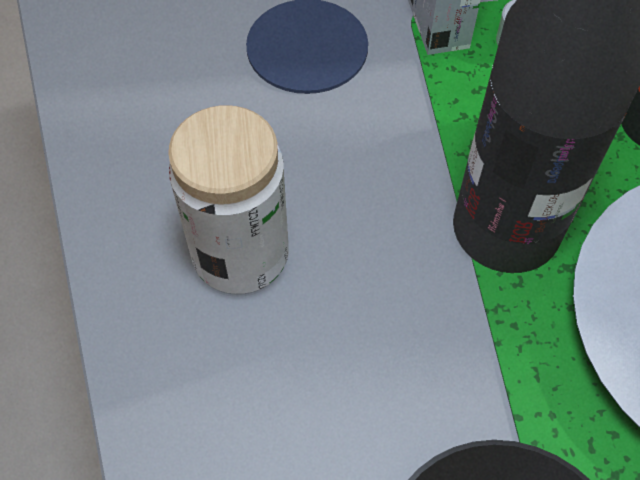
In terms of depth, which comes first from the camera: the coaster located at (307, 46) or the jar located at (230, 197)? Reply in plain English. The jar is closer to the camera.
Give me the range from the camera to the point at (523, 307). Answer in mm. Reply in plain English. 554 mm or so.
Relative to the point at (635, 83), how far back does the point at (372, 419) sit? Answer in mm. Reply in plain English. About 106 mm further away.
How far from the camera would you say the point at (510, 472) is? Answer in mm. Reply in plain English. I'd say 486 mm.
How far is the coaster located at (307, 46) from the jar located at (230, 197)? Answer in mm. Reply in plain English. My estimate is 249 mm.
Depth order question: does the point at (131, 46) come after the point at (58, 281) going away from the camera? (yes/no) No
